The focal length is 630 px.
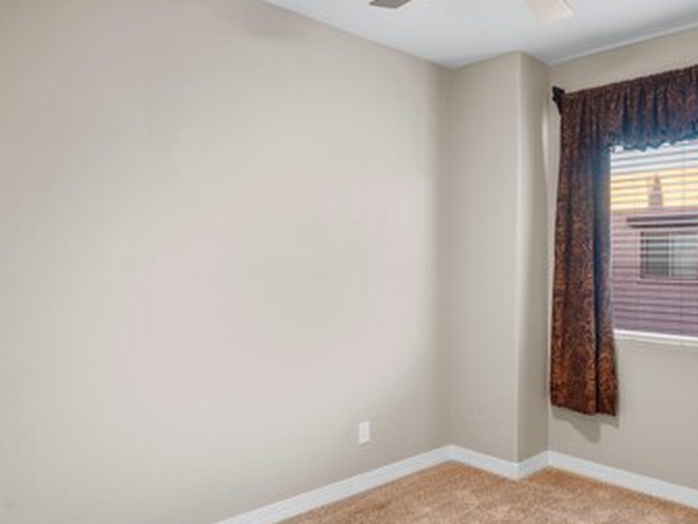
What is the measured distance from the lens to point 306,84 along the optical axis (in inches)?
130

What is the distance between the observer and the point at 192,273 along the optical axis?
2.92 meters

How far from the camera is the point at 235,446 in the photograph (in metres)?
3.05

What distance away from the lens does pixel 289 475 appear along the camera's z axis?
10.6 ft

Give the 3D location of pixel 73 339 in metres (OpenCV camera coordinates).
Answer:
(-1.03, 0.30, 2.64)

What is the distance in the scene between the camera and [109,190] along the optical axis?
107 inches

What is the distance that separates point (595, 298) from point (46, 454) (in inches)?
105

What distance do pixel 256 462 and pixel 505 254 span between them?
69.5 inches

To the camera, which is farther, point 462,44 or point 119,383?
point 462,44

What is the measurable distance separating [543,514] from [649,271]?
1.42 m

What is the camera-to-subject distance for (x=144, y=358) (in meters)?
2.80

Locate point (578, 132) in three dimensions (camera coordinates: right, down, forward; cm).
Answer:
(134, -76, 349)

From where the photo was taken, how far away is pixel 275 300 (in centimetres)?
319

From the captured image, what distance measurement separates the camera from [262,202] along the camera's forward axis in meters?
3.14

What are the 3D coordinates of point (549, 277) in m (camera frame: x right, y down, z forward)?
(1.26, 0.10, 3.76)

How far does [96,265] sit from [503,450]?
2.38 metres

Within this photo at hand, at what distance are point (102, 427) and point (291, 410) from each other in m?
0.88

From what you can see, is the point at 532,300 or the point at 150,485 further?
the point at 532,300

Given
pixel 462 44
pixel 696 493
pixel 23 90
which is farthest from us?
pixel 462 44

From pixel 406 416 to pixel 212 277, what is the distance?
1.48m

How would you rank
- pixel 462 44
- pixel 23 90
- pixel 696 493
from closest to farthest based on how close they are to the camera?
1. pixel 23 90
2. pixel 696 493
3. pixel 462 44

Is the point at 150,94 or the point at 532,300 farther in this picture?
the point at 532,300

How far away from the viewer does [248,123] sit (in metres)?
3.10
